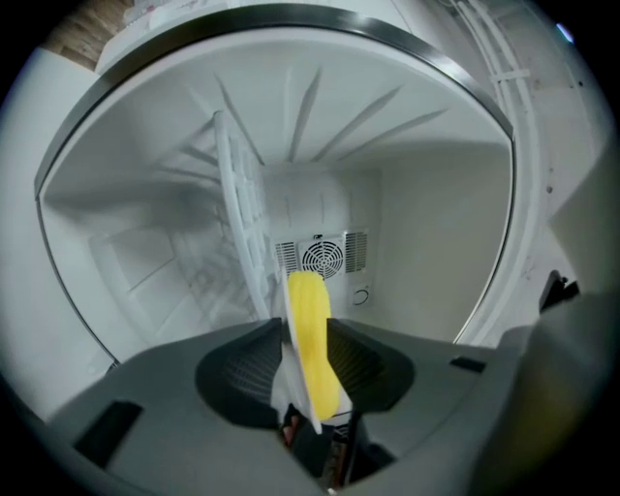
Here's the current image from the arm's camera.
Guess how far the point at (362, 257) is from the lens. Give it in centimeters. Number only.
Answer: 29.7
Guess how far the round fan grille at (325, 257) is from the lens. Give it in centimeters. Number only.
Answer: 27.5
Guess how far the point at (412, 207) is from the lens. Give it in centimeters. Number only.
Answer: 19.5
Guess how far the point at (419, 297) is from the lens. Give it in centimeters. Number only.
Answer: 20.4
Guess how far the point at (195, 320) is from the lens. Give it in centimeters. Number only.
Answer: 20.9
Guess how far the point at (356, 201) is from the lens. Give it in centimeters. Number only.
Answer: 25.2
